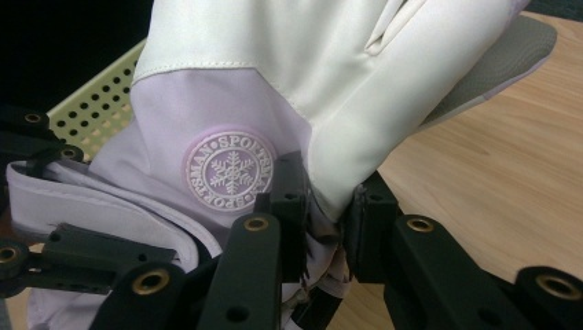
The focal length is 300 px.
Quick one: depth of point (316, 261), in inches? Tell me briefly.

Point (316, 261) has a depth from the camera of 3.6 in.

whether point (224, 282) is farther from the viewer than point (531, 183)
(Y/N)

N

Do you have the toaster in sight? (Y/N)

N

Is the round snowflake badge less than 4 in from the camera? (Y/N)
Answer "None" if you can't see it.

Y

